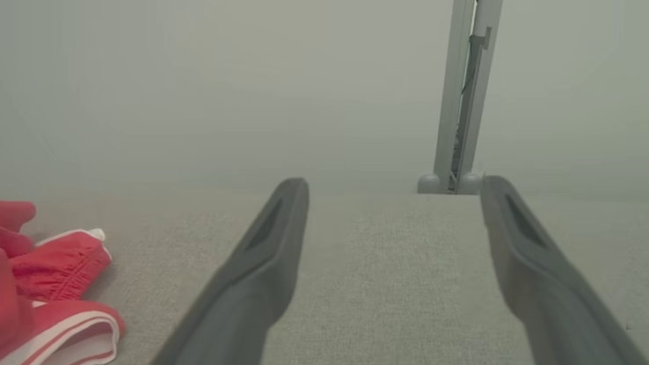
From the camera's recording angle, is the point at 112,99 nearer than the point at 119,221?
No

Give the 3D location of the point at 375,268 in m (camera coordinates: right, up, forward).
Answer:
(0.042, -0.069, 0.354)

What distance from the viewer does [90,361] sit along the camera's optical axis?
0.970 feet

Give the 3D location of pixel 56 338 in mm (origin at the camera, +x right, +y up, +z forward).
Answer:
(-147, -85, 274)

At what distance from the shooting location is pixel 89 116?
757 millimetres

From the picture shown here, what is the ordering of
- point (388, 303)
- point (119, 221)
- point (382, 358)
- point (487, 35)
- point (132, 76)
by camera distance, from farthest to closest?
point (132, 76) > point (487, 35) > point (119, 221) > point (388, 303) > point (382, 358)

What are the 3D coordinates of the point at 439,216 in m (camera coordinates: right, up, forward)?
(0.113, -0.035, 0.422)

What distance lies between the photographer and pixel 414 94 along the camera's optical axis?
0.660 m

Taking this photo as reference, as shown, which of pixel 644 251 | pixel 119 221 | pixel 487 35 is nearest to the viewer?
pixel 644 251

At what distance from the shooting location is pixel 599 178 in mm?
694

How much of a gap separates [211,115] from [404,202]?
0.402 meters

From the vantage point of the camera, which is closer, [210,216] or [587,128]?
[210,216]

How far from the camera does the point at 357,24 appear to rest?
613mm

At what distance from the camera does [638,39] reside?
56.0 centimetres

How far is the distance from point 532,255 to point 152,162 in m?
0.790

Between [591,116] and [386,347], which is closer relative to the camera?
[386,347]

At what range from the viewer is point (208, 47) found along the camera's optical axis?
66.5cm

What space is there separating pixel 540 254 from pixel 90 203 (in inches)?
19.11

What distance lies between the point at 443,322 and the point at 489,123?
46.7cm

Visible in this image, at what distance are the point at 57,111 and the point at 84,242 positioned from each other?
507mm

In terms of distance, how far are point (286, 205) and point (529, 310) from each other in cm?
5.3

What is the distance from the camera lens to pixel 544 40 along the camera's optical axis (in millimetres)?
591

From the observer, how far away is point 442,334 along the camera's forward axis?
29.3 cm
